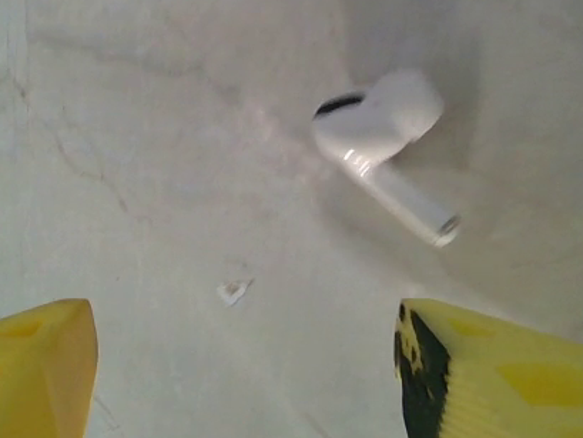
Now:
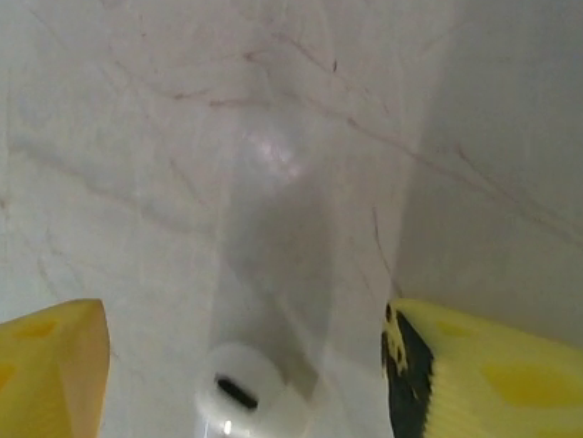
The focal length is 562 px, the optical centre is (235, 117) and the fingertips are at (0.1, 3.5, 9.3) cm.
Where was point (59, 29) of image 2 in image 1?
out of view
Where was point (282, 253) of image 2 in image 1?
[260, 71]
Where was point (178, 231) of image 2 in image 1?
[174, 76]
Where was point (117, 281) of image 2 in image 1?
[125, 137]
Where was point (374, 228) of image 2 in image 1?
[331, 29]
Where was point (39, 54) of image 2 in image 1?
out of view
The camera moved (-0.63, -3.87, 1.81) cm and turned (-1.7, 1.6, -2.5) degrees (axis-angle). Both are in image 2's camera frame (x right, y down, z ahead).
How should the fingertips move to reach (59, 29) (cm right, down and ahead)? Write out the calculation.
Match in image 1: out of view, so can't triangulate
Estimated depth ≈ 13.0 cm
Right of the camera = (x - centre x) × depth / focal length = (59 - 235) × 13.0 / 562 = -4.1 cm
Down from the camera = (y - centre y) × depth / focal length = (29 - 117) × 13.0 / 562 = -2.0 cm
From the fingertips = (right, down, depth) - fingertips = (-4.1, -2.0, 13.0) - (0.1, 3.5, 9.3) = (-4.2, -5.5, 3.7) cm
Between the fingers? no
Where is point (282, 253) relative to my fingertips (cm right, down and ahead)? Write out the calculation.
Match in image 1: (260, 71)
Lens distortion: small
With the camera's turn undone = (260, 71) rotated by (1.7, -1.6, 2.5) degrees = (247, 55)
Shift in y = 55 - 253 = -198 px
Pixels from centre = 55 - 117 = -62 px
Depth = (focal length × move down - pixels from centre × move ahead) / shift = (562 × (-3.87) - (-62) × 1.81) / (-198) = (-2174.94 - (-112.22)) / (-198) = -2062.72 / (-198) = 10.4 cm
Right of the camera = (x - centre x) × depth / focal length = (282 - 235) × 10.4 / 562 = 0.9 cm
Down from the camera = (y - centre y) × depth / focal length = (253 - 117) × 10.4 / 562 = 2.5 cm
From the fingertips = (right, down, depth) - fingertips = (0.9, 2.5, 10.4) - (0.1, 3.5, 9.3) = (0.8, -1.0, 1.1) cm
Between the fingers? maybe
